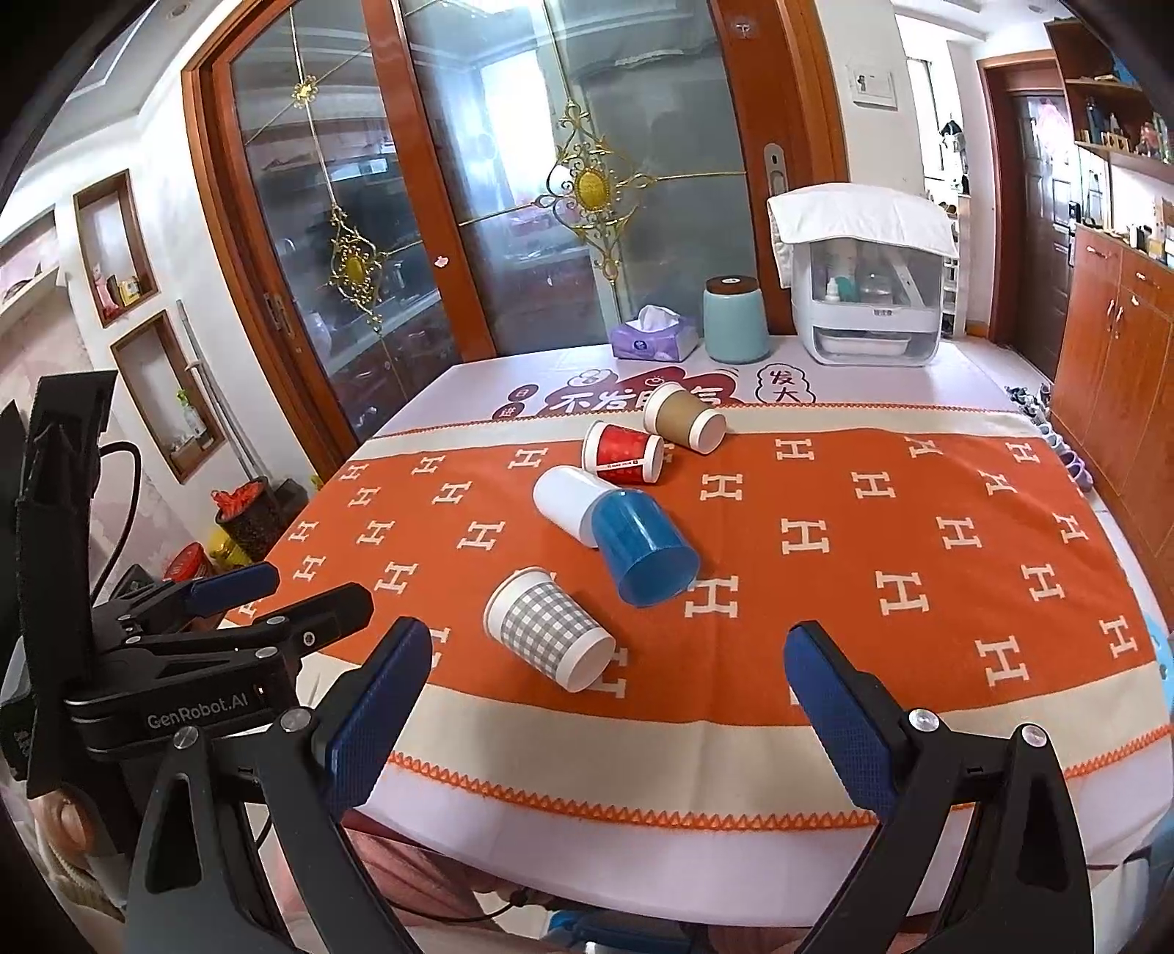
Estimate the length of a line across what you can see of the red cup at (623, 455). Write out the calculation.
Real size ≈ 9.1 cm
Edges: (583, 445), (662, 466)
Size in pixels = sqrt((662 - 583)^2 + (466 - 445)^2) = 82 px
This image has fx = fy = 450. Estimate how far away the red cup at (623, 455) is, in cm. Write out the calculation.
Depth = focal length * real size / size in pixels = 450 * 9.1 / 82 = 49.9 cm
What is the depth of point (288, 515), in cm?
139.7
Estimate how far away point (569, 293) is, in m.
0.904
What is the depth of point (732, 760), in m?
0.270
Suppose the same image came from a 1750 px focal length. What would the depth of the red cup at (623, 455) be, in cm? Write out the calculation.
Depth = focal length * real size / size in pixels = 1750 * 9.1 / 82 = 194.2 cm
